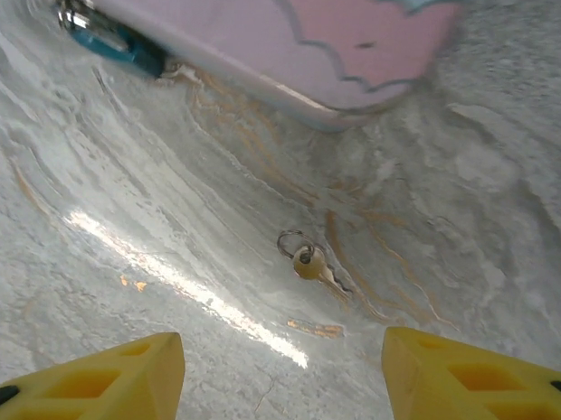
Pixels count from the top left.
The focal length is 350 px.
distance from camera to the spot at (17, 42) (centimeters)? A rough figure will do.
I'd say 14 centimeters.
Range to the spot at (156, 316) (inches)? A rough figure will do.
The depth is 6 inches.
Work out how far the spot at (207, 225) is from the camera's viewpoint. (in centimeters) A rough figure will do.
The depth is 15 centimeters.
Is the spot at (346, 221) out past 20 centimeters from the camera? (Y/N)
N
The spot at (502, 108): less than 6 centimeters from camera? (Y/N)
N
